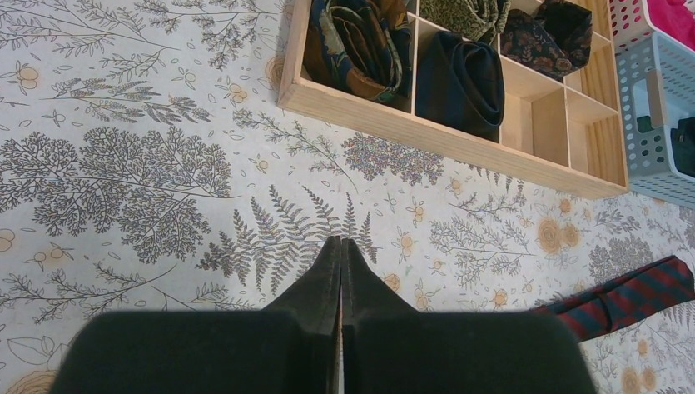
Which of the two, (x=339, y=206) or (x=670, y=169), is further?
(x=670, y=169)

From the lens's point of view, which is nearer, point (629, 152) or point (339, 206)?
point (339, 206)

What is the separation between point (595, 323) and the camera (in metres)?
0.422

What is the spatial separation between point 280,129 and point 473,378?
1.022 ft

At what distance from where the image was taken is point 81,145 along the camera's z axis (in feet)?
0.844

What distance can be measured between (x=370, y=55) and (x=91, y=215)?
25.5 centimetres

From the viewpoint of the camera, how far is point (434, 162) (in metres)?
0.389

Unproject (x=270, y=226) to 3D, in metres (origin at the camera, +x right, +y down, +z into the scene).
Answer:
(-0.065, 0.025, 0.302)

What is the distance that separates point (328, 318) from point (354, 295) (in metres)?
0.016

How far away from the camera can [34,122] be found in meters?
0.249

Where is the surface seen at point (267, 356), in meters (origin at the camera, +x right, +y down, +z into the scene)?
(-0.007, 0.014, 0.031)

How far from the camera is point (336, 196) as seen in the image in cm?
33.3

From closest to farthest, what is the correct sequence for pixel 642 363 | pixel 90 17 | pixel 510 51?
pixel 90 17, pixel 510 51, pixel 642 363

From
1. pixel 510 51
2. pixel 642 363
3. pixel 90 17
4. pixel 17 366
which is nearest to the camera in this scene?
pixel 17 366

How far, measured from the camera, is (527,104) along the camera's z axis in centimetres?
46.9

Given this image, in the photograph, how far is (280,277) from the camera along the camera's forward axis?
0.297 m

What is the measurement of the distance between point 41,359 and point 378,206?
0.273 metres

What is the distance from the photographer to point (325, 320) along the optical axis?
70 mm

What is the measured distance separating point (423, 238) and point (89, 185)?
28.8 cm

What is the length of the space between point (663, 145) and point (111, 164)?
602 mm

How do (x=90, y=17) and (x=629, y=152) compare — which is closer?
(x=90, y=17)

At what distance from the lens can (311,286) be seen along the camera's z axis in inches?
3.68

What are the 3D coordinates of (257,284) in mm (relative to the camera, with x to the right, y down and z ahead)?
(-73, 71, 288)
